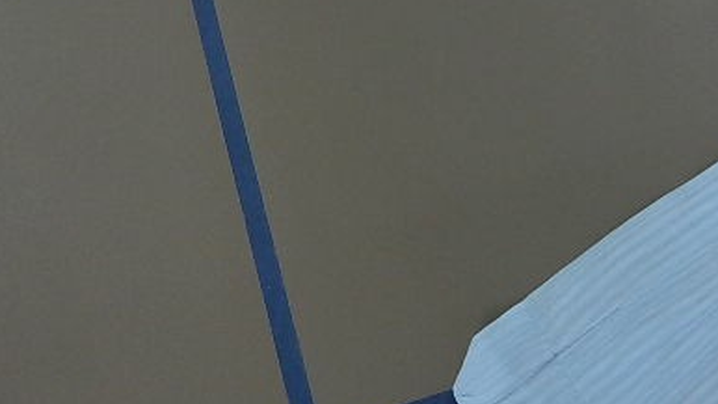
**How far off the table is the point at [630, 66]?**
About 0 inches

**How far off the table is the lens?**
About 15 inches

